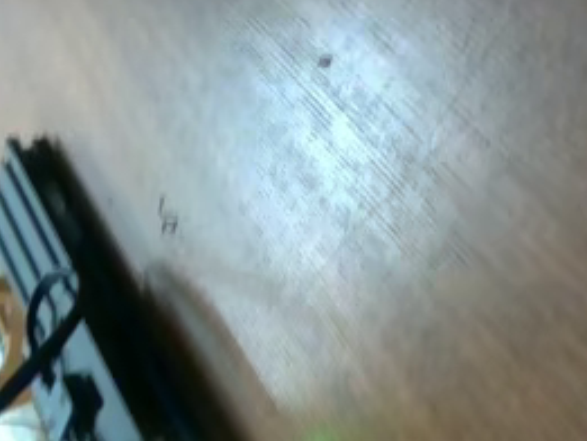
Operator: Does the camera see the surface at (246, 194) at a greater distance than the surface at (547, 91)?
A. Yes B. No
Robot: A.
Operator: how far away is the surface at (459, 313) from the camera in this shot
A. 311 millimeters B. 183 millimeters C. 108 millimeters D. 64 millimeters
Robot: B.
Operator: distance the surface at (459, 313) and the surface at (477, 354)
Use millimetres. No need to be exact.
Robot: 11 millimeters.
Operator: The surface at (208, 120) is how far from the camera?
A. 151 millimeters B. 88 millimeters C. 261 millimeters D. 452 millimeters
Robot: C.
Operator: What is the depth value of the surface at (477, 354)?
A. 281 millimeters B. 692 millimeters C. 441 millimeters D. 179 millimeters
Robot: D.
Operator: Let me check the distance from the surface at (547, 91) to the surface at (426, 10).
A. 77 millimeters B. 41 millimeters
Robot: B.
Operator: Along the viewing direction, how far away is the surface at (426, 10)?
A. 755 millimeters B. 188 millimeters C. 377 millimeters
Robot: B.
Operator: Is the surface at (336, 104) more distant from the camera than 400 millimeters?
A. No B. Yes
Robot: A.
